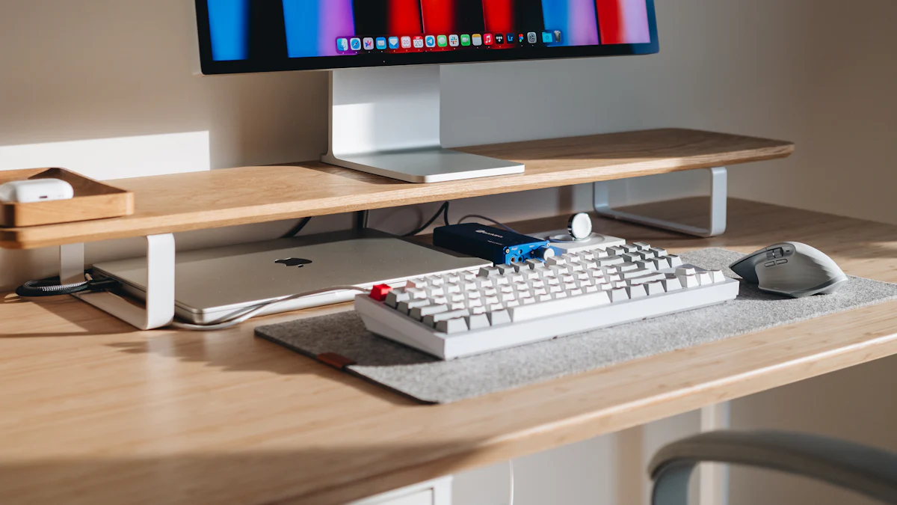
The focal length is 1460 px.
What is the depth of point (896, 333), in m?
1.130
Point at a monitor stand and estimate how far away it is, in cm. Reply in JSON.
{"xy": [396, 126], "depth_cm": 136.5}
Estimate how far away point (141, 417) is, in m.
0.993
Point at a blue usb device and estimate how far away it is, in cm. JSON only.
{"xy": [490, 244], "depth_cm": 133.5}
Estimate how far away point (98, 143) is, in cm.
131.6
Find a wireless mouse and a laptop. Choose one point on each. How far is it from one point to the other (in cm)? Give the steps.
Wireless mouse: pixel (791, 271), depth ≈ 122.2 cm
Laptop: pixel (287, 272), depth ≈ 127.4 cm
Gap across the image ≈ 42.7 cm
Depth gap = 127.4 - 122.2 = 5.2 cm
Straight-line distance = √(gap across the image² + depth gap²) = √(42.7² + 5.2²) = 43.0 cm
